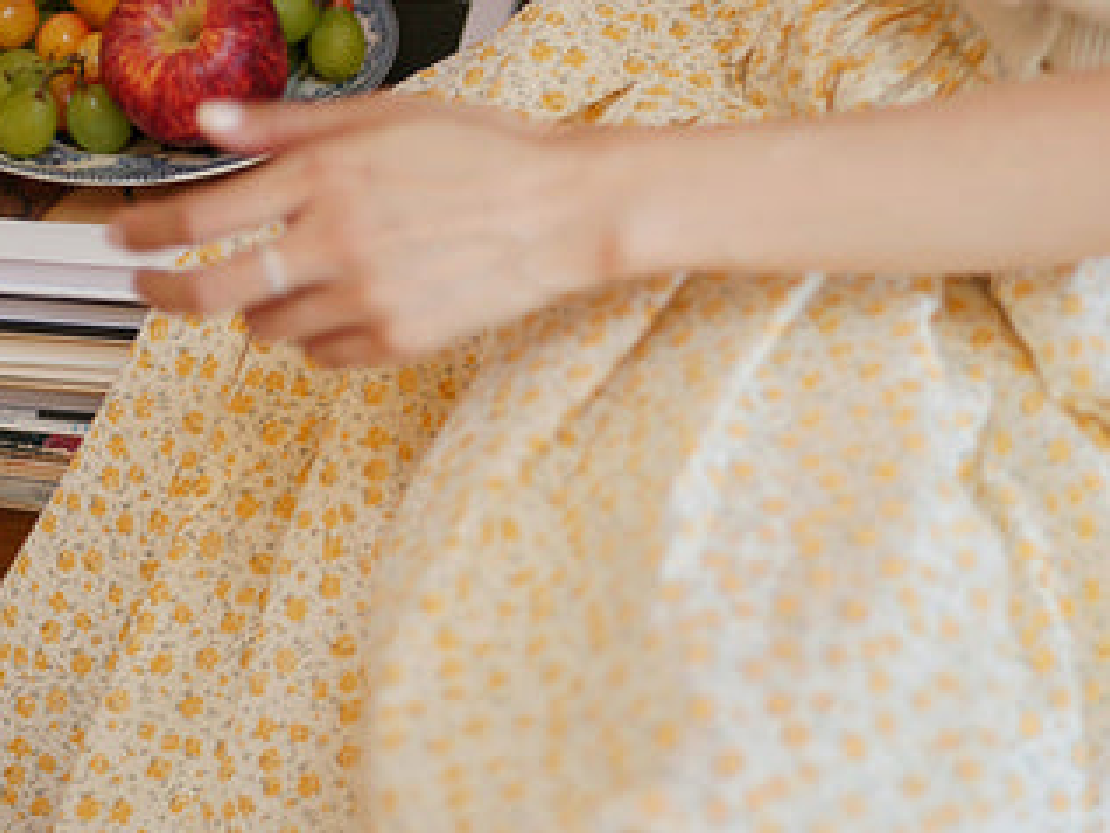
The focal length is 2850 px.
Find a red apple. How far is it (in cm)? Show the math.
Position in the image: (190, 47)
Edge pixels: (110, 89), (271, 5)
Apparent size = √((271 − 110)² + (89 − 5)²) = 182 px
True size ≈ 7.8 cm
Distance = focal length × true size / apparent size = 2850 × 7.8 / 182 = 122.1 cm
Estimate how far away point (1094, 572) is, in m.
0.985
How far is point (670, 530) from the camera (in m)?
0.947
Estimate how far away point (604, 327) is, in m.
1.011
